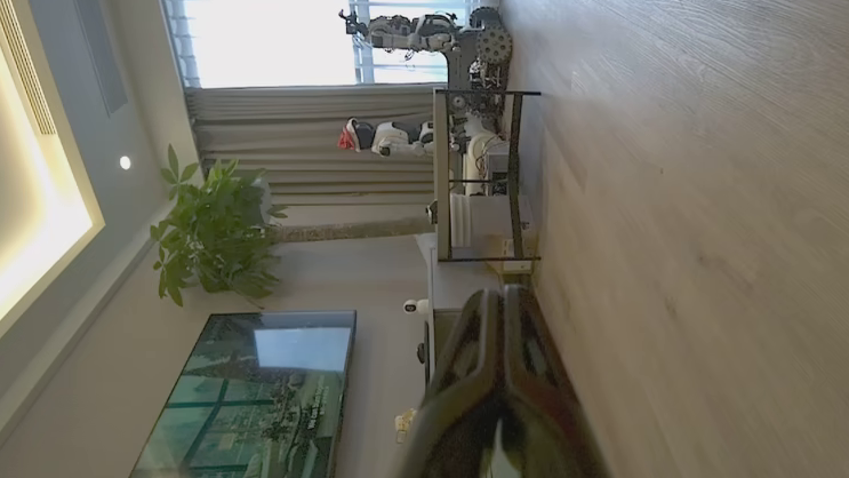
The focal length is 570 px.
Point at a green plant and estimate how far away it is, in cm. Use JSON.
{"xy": [216, 232], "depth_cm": 331.7}
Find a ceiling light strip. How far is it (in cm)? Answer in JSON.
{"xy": [8, 17], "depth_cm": 277.2}
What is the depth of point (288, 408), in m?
2.43
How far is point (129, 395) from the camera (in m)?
2.65
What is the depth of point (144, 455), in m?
2.31
